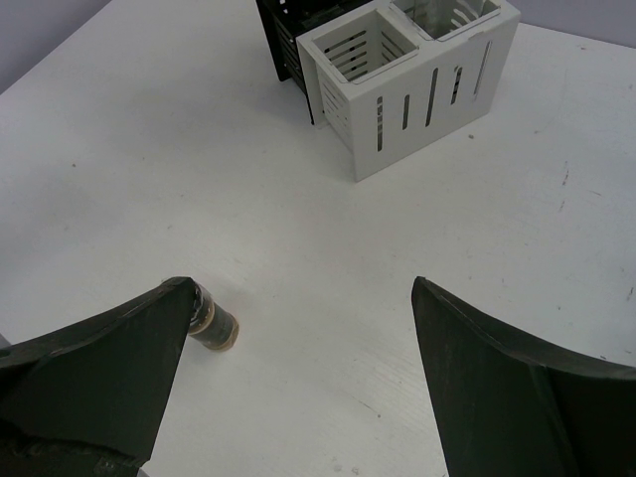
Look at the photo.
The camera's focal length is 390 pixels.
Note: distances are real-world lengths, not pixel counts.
Pixel (230, 341) and pixel (277, 421) sit about 8.9 centimeters from each other.
Between pixel (277, 421) and pixel (16, 333), the one more in the foreground is pixel (277, 421).
The z-distance from the camera to pixel (97, 140) is 55.7 centimeters.
Checking pixel (359, 178) against pixel (230, 341), the farther from the camera turns out to be pixel (359, 178).
In this image, the depth of pixel (329, 267) is roughly 41.2 centimeters.
